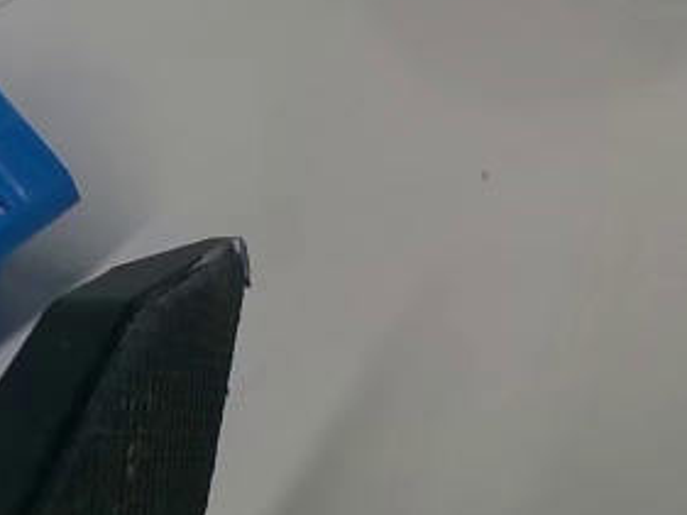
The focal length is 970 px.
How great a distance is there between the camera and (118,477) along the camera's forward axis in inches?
2.91

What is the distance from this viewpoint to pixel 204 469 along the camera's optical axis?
94 mm

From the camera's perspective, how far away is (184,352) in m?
0.088

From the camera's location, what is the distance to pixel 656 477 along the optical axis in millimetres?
176

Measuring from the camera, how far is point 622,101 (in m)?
0.268

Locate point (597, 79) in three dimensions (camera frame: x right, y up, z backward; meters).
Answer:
(0.075, 0.053, -0.277)

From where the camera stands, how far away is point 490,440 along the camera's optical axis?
0.624ft

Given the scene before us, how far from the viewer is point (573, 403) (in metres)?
0.193

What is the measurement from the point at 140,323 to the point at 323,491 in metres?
0.116

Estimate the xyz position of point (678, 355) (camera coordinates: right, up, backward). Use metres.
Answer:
(0.069, -0.021, -0.196)

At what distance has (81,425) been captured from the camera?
0.070 meters

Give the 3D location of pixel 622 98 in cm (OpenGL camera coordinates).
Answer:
(7.9, 4.5, -26.8)

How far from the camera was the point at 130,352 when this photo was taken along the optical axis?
0.253 ft
